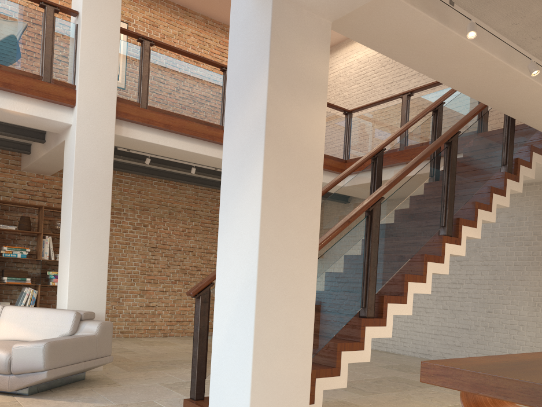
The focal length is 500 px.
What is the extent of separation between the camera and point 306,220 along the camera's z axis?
3022 mm

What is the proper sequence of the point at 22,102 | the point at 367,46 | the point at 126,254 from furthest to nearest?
the point at 126,254 → the point at 22,102 → the point at 367,46

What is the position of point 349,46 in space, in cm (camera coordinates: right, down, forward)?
(165, -324, 1130)

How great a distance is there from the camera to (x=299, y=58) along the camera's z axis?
10.2 feet

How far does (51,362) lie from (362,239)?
9.64 ft

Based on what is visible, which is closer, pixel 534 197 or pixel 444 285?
pixel 534 197

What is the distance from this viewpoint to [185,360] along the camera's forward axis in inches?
269

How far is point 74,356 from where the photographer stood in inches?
184

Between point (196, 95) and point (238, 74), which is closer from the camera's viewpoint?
point (238, 74)

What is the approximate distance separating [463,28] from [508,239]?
5.00 metres

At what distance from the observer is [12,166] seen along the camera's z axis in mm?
8345

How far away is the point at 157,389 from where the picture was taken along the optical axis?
4958mm

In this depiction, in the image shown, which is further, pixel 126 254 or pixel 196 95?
pixel 126 254

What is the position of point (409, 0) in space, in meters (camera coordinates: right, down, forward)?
(0.83, -1.19, 3.26)

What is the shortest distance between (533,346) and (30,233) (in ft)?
26.1

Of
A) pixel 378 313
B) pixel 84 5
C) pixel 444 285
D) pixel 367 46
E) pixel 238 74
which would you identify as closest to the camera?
pixel 238 74

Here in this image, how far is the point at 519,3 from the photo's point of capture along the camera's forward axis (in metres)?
3.50

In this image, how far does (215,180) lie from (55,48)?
4096mm

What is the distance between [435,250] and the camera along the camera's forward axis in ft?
15.1

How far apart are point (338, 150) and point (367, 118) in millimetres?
665

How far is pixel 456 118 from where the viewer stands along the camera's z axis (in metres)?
6.45

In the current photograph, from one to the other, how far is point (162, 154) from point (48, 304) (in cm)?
341

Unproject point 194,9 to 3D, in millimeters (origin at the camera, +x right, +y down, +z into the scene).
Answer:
(-1490, -3696, 10637)
